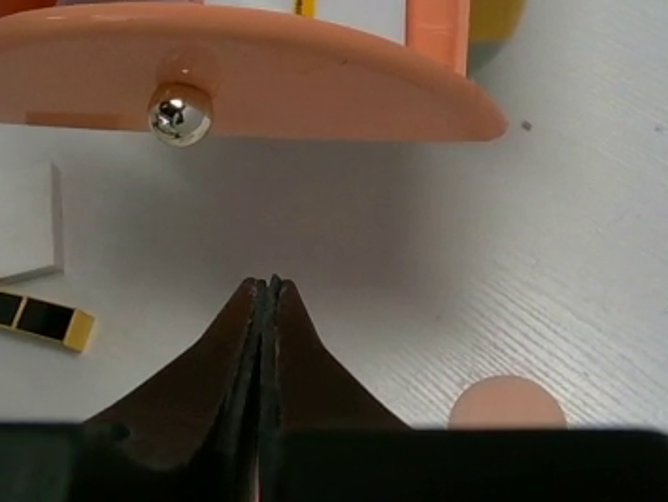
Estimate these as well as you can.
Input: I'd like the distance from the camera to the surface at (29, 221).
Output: Approximately 0.475 meters.
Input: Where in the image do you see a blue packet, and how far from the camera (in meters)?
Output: The camera can't see the blue packet from here.
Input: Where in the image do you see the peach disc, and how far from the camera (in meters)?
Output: (508, 404), 0.391 meters
